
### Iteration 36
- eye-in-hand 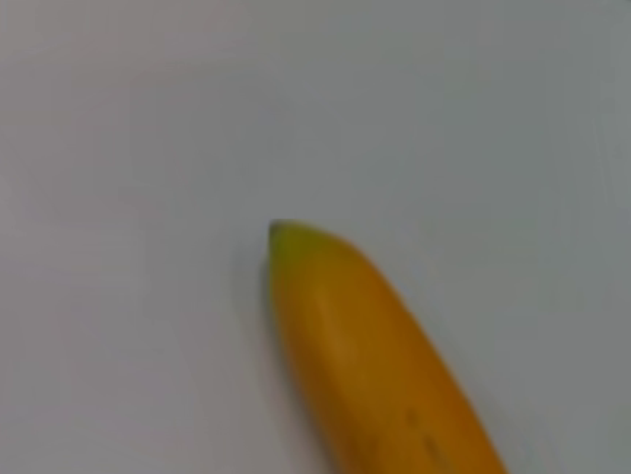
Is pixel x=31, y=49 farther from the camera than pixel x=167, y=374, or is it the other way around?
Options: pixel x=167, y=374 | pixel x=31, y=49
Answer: pixel x=31, y=49
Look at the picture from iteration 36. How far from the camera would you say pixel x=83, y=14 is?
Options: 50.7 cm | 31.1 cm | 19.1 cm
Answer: 31.1 cm
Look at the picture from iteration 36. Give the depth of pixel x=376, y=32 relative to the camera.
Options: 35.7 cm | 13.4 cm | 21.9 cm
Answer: 35.7 cm

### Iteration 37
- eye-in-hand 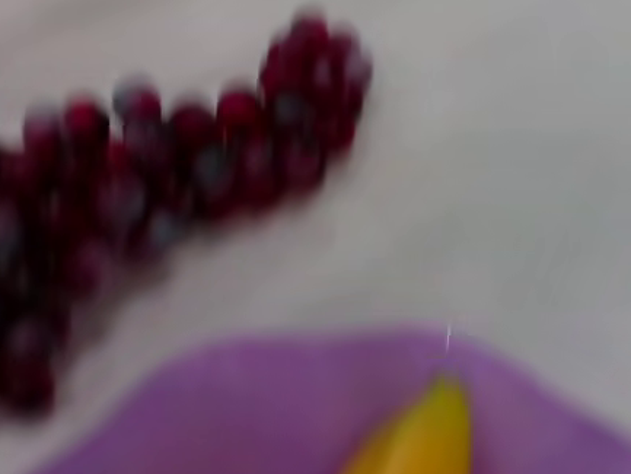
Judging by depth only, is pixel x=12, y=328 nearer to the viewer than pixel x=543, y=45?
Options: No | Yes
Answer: Yes

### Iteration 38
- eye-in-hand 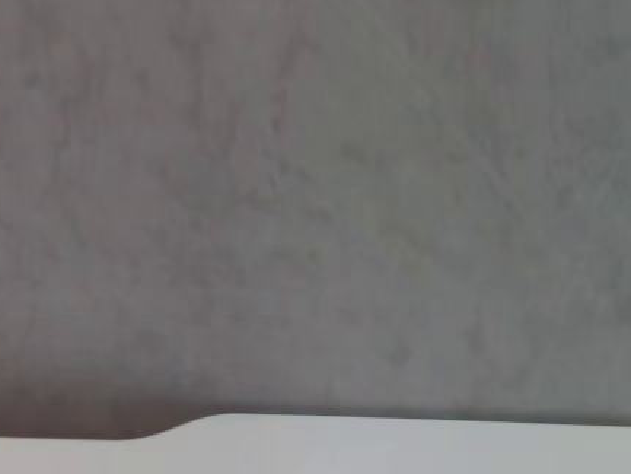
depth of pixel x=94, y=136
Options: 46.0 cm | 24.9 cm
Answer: 46.0 cm
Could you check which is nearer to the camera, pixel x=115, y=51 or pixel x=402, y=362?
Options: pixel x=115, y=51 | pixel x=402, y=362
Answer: pixel x=115, y=51
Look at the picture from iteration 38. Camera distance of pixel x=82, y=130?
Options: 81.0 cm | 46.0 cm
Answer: 46.0 cm
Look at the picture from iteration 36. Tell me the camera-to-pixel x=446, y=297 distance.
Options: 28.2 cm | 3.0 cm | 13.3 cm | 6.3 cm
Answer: 28.2 cm
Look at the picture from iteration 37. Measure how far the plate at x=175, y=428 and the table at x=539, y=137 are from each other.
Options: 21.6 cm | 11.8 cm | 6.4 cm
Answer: 21.6 cm
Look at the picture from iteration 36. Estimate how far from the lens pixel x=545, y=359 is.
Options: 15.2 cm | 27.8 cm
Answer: 27.8 cm
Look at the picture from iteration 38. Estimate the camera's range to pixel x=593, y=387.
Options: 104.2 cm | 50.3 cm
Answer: 50.3 cm
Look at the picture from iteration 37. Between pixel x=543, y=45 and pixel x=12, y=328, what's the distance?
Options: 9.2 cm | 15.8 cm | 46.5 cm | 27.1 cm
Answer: 27.1 cm
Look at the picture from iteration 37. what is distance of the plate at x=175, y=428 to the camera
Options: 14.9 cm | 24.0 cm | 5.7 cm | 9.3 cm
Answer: 24.0 cm
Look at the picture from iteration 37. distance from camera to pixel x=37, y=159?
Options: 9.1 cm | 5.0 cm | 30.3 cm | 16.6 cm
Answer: 30.3 cm
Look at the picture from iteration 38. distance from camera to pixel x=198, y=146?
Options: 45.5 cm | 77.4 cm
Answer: 45.5 cm
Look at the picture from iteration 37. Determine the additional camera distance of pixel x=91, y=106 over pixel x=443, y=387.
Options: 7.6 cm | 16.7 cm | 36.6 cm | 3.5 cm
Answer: 7.6 cm
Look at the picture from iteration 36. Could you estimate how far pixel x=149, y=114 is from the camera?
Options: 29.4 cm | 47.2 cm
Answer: 29.4 cm
